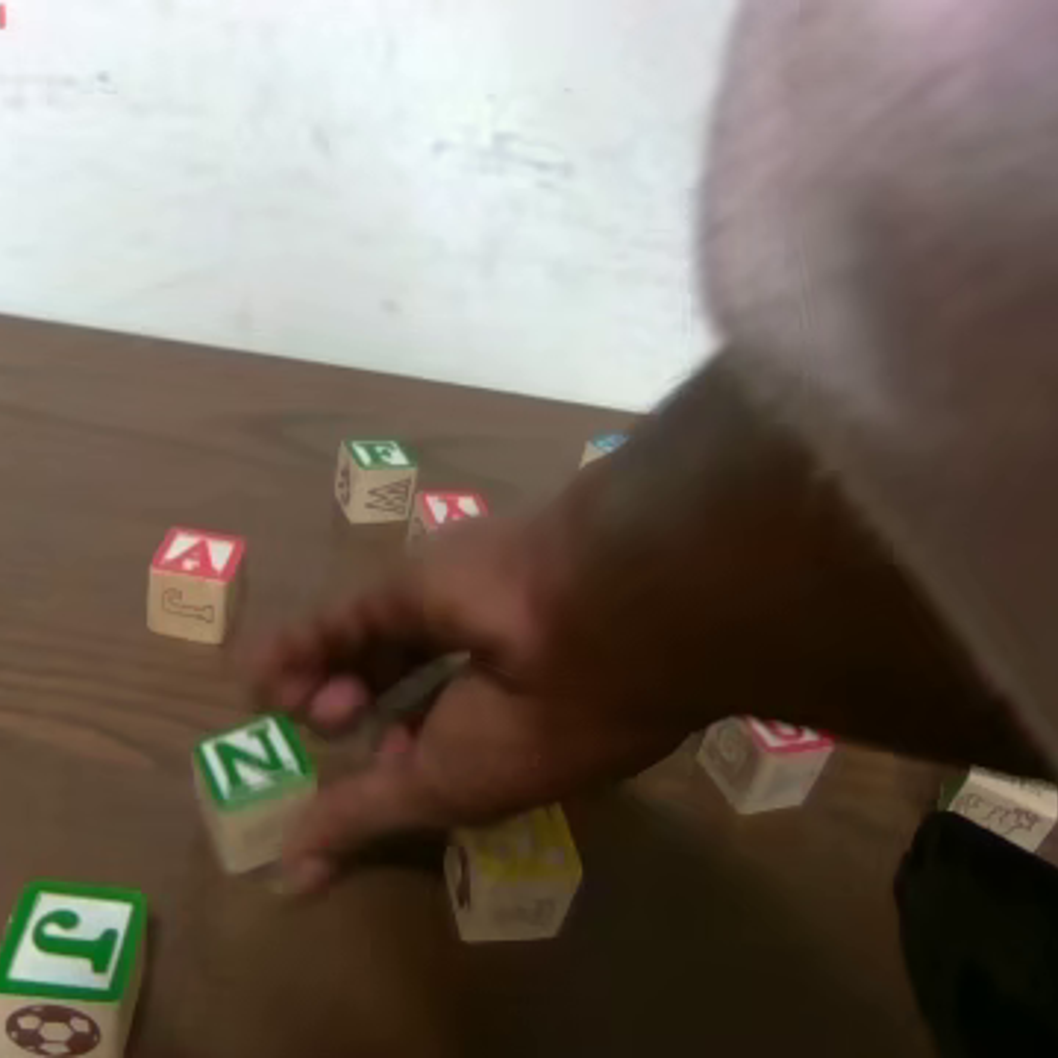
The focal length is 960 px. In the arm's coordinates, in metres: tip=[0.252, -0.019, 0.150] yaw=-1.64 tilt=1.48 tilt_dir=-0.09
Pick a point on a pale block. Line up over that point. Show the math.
Pale block: pixel (512, 862)
Where the gripper would land: below the image
Gap right in the image ≈ 0.051 m
Gap up in the image ≈ 0.115 m
Image right, in the arm's axes = (cos(yaw), sin(yaw)) = (cos(-1.64), sin(-1.64)) = (-0.069, -0.998)
Image up, in the arm's axes = (-sin(yaw), cos(yaw)) = (0.998, -0.069)
Move = gap right · image right + gap up · image up = 0.051 · (-0.069, -0.998) + 0.115 · (0.998, -0.069) = (0.111, -0.059) m
Goal = tip + move = (0.252, -0.019) + (0.111, -0.059) = (0.363, -0.078) m
Length of the move = √(0.111² + (-0.059)²) = 0.126 m
Lined up to begin with (within 0.02 m)? 0.126 ≥ 0.02, so no
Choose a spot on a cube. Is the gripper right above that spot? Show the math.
Cube: pixel (198, 556)
Where the gripper would land: below the image
Gap right in the image ≈ -0.062 m
Gap up in the image ≈ 0.237 m
Image right, in the arm's axes = (cos(yaw), sin(yaw)) = (cos(-1.64), sin(-1.64)) = (-0.069, -0.998)
Image up, in the arm's axes = (-sin(yaw), cos(yaw)) = (0.998, -0.069)
Move = gap right · image right + gap up · image up = -0.062 · (-0.069, -0.998) + 0.237 · (0.998, -0.069) = (0.241, 0.046) m
Goal = tip + move = (0.252, -0.019) + (0.241, 0.046) = (0.493, 0.027) m
Length of the move = √(0.241² + 0.046²) = 0.245 m
Lined up (within 0.02 m)? 0.245 ≥ 0.02, so no
